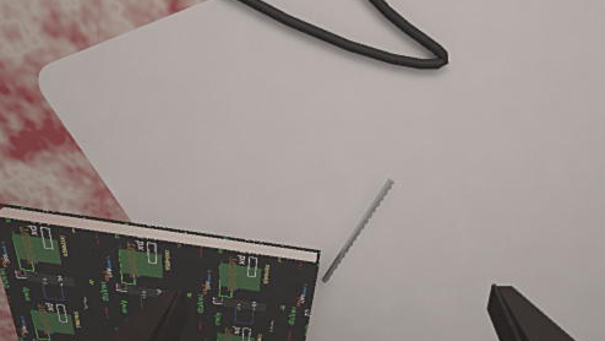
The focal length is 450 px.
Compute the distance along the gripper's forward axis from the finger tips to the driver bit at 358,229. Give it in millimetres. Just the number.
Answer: 119
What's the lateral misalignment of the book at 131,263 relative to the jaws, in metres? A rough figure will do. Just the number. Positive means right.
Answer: -0.12
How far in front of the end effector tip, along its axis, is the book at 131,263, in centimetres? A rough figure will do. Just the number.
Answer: 11
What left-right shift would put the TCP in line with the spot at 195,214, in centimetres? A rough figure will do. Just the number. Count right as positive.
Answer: -8
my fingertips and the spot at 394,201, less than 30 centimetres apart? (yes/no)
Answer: yes
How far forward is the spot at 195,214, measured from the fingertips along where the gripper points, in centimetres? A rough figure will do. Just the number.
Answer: 12
